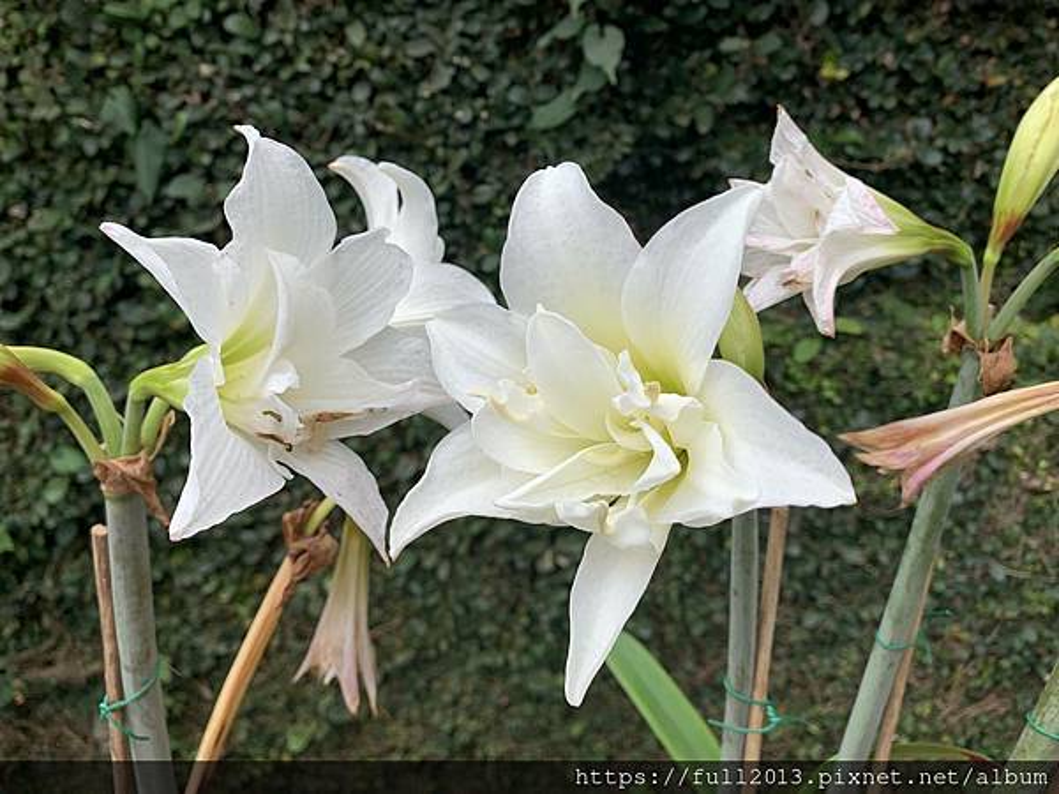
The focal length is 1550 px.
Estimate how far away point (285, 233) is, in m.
0.523
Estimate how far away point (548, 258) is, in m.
0.509
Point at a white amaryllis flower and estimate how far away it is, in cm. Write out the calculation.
Position in the image: (613, 397)
Opposite edges: (570, 164), (581, 699)
Size in the image = √((581 - 570)² + (699 - 164)²) = 535 px
Actual size ≈ 17.4 cm
Depth = focal length · actual size / size in the image = 1550 · 17.4 / 535 = 50.4 cm
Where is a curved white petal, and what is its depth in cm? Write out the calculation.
Position in the image: (689, 286)
Opposite edges: (655, 374), (735, 187)
Size in the image = √((735 - 655)² + (374 - 187)²) = 203 px
Actual size ≈ 6.5 cm
Depth = focal length · actual size / size in the image = 1550 · 6.5 / 203 = 49.6 cm
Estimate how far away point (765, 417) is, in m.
0.482
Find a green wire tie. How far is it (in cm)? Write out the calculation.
Position in the image: (751, 701)
Opposite edges: (706, 720), (803, 720)
Size in the image = 803 - 706 = 97 px
Actual size ≈ 3.8 cm
Depth = focal length · actual size / size in the image = 1550 · 3.8 / 97 = 60.7 cm
